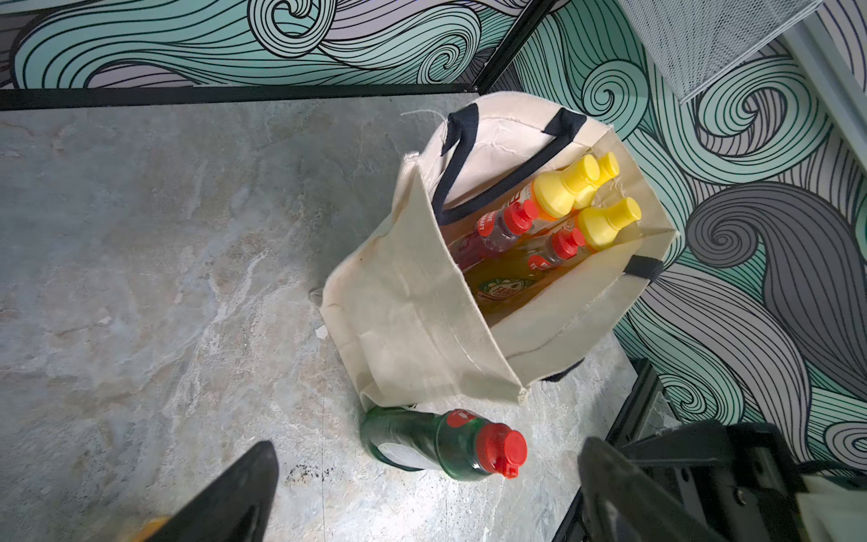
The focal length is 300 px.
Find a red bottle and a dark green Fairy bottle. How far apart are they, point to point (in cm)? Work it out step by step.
Red bottle: at (504, 224), depth ≈ 31.8 cm
Dark green Fairy bottle: at (455, 441), depth ≈ 22.7 cm
Gap across the image ≈ 17.6 cm
Depth gap = 31.8 - 22.7 = 9.1 cm
Distance = sqrt(gap across the image^2 + depth gap^2) = sqrt(17.6^2 + 9.1^2) = 19.8 cm
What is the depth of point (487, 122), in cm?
26.5
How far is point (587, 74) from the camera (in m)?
0.61
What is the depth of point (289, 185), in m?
0.41
